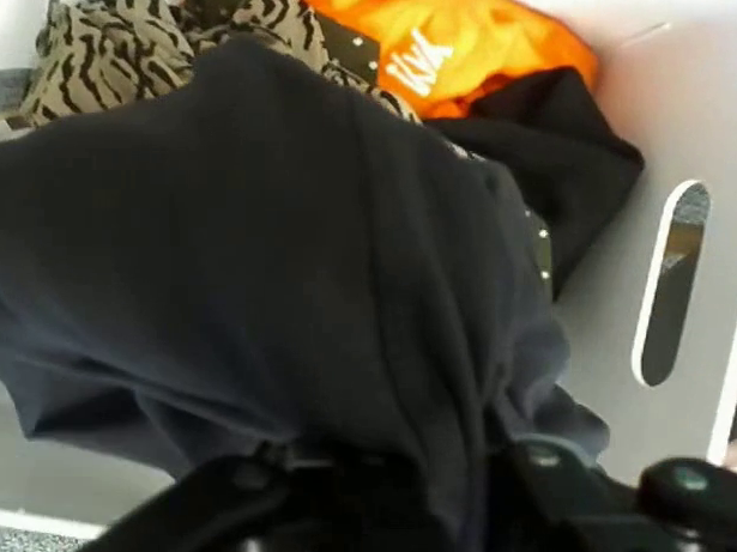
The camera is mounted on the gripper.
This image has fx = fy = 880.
point <289, 121> depth estimate	0.14 m
deeper of point <115, 77> and the white lettering at <418, 60>	the white lettering at <418, 60>
point <400, 343> distance to camera	0.13 m
3D dist point <573, 44> to point <203, 235>	0.40 m
range to point <203, 235>	0.13 m
